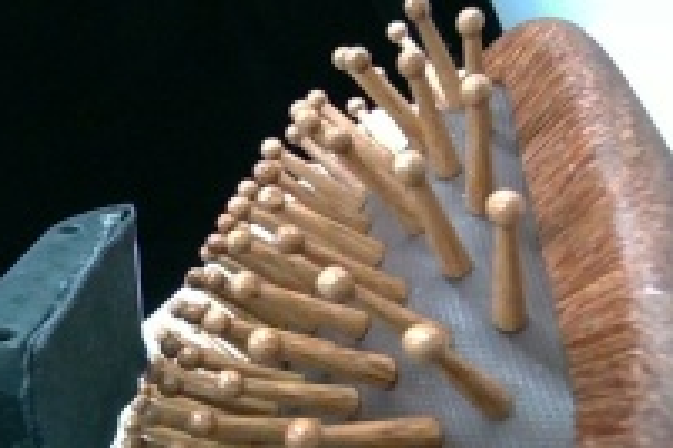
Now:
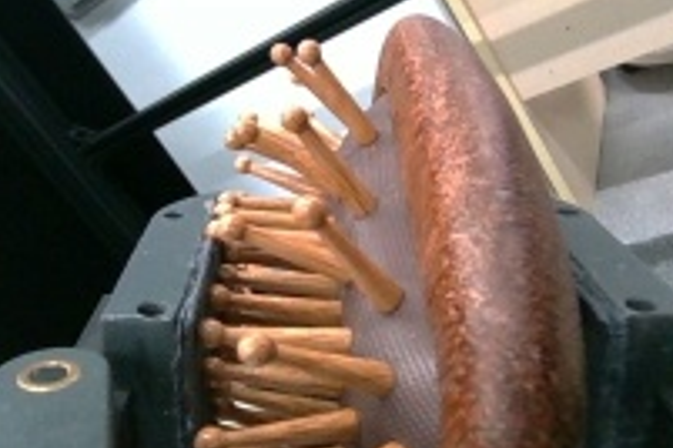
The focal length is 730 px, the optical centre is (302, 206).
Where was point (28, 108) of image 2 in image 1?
out of view
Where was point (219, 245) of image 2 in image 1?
moved
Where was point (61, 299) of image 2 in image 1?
[322, 42]
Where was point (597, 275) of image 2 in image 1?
on the gripper
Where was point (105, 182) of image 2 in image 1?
out of view
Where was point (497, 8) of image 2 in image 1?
out of view
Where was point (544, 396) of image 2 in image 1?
on the gripper
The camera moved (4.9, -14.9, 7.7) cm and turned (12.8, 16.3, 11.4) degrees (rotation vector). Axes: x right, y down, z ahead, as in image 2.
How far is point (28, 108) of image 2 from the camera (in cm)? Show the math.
Match in image 1: out of view, so can't triangulate
Estimated depth ≈ 137.2 cm
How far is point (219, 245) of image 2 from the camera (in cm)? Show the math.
Match in image 1: it moved, so can't triangulate
Estimated depth ≈ 10.6 cm
